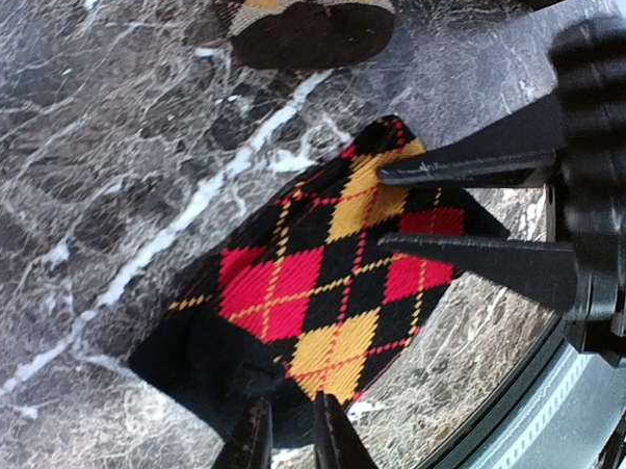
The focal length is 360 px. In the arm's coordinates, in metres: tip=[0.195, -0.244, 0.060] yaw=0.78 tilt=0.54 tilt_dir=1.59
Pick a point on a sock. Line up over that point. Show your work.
Sock: at (289, 19)
Where the gripper would land: (253, 360)
Error right in the picture ≈ 0.015 m
Error up in the picture ≈ 0.130 m
Picture right, in the arm's axes = (cos(yaw), sin(yaw)) = (cos(0.78), sin(0.78)) = (0.711, 0.703)
Picture up, in the arm's axes = (-sin(yaw), cos(yaw)) = (-0.703, 0.711)
Move = error right × picture right + error up × picture up = 0.015 × (0.711, 0.703) + 0.130 × (-0.703, 0.711) = (-0.081, 0.103) m
Target = tip + move = (0.195, -0.244) + (-0.081, 0.103) = (0.114, -0.141) m
Distance to move = √((-0.081)² + 0.103²) = 0.131 m
Lined up already (within 0.02 m)? 0.131 ≥ 0.02, so no
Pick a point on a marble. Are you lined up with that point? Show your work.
Marble: at (121, 144)
Where the gripper would land: (253, 360)
Error right in the picture ≈ -0.046 m
Error up in the picture ≈ 0.082 m
Picture right, in the arm's axes = (cos(yaw), sin(yaw)) = (cos(0.78), sin(0.78)) = (0.711, 0.703)
Picture up, in the arm's axes = (-sin(yaw), cos(yaw)) = (-0.703, 0.711)
Move = error right × picture right + error up × picture up = -0.046 × (0.711, 0.703) + 0.082 × (-0.703, 0.711) = (-0.090, 0.026) m
Target = tip + move = (0.195, -0.244) + (-0.090, 0.026) = (0.105, -0.218) m
Distance to move = √((-0.090)² + 0.026²) = 0.094 m
Lined up (within 0.02 m)? 0.094 ≥ 0.02, so no
